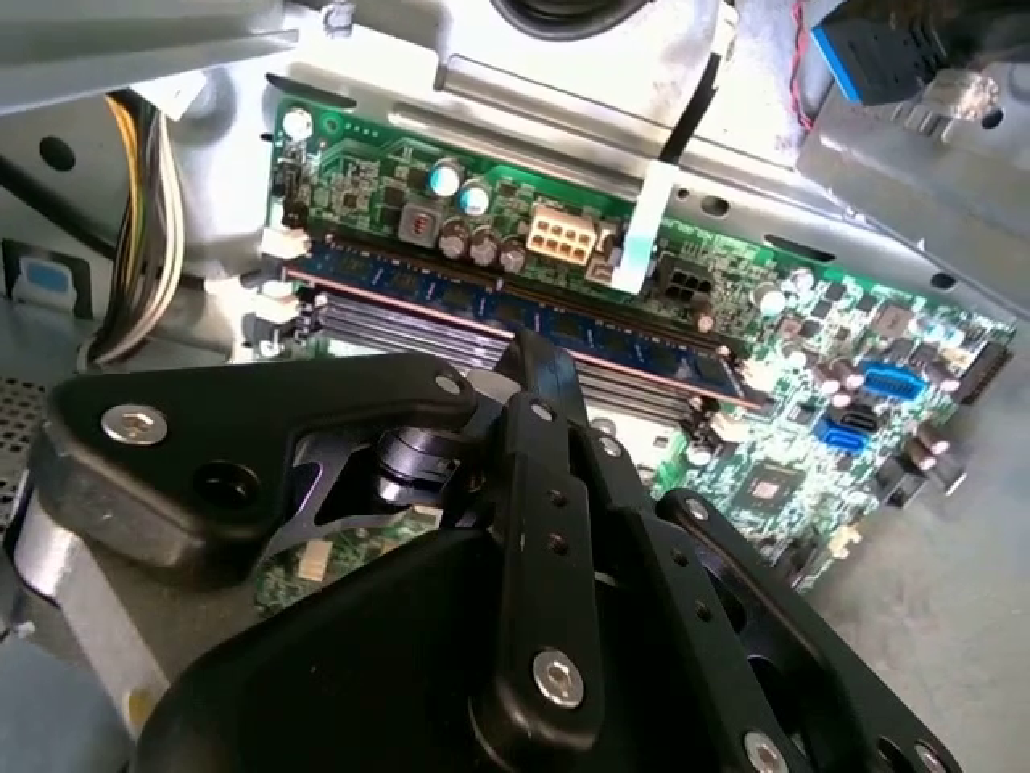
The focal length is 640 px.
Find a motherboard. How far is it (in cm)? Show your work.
Position in the image: (799, 385)
Opposite edges: (270, 215), (962, 478)
Apparent size = √((962 − 270)² + (478 − 215)²) = 740 px
Physical size ≈ 24.6 cm
Distance = focal length × physical size / apparent size = 640 × 24.6 / 740 = 21.3 cm
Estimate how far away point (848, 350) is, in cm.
21.4
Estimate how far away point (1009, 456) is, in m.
0.206
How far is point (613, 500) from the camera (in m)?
0.105
